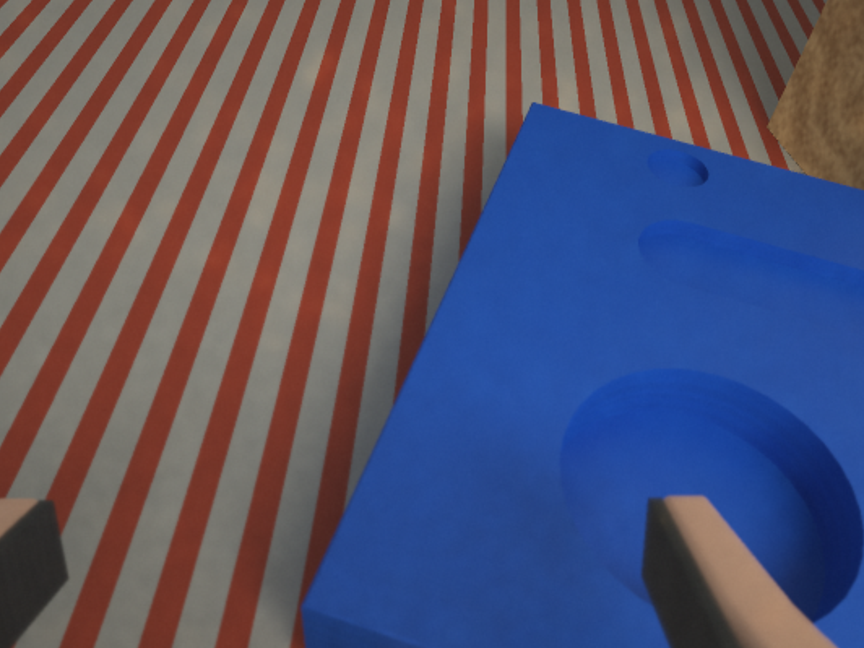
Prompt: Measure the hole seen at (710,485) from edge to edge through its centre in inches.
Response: 2.1

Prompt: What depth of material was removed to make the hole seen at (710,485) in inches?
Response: 0.5

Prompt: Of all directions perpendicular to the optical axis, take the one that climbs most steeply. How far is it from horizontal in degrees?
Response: 44

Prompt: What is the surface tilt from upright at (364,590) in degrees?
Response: 90

